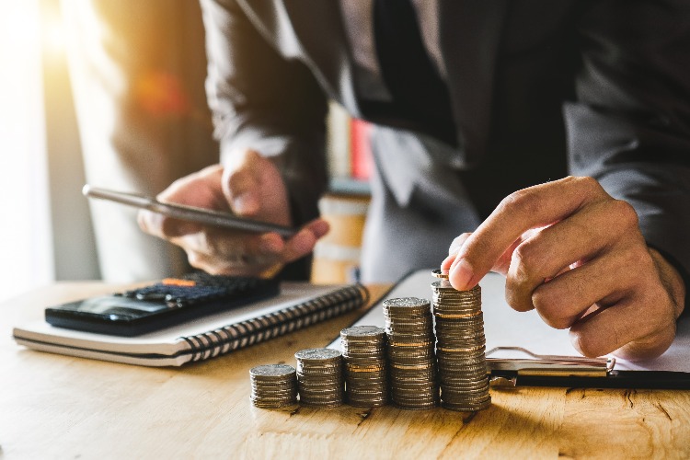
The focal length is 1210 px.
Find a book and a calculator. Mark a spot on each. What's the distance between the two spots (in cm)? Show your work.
Book: at (203, 329), depth ≈ 68.8 cm
Calculator: at (161, 304), depth ≈ 71.2 cm
Difference in the image plane ≈ 3.1 cm
Depth difference = 71.2 − 68.8 = 2.4 cm
Total distance = √(difference in the image plane² + depth difference²) = √(3.1² + 2.4²) = 3.9 cm
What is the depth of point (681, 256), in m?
0.667
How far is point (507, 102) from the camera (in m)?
0.904
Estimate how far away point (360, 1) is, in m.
0.878
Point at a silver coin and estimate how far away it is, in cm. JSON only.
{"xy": [317, 354], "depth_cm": 60.1}
